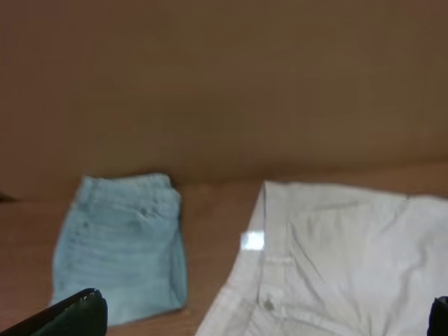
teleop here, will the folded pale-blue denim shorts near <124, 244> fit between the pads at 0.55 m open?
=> yep
